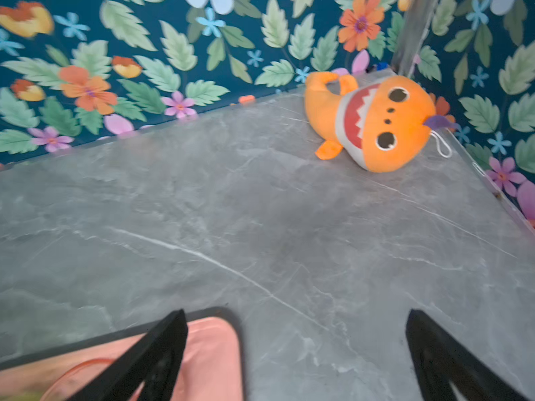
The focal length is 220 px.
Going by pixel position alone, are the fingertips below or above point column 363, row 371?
above

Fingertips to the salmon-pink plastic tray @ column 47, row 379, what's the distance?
34.4cm

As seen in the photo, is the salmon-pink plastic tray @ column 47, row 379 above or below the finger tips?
below

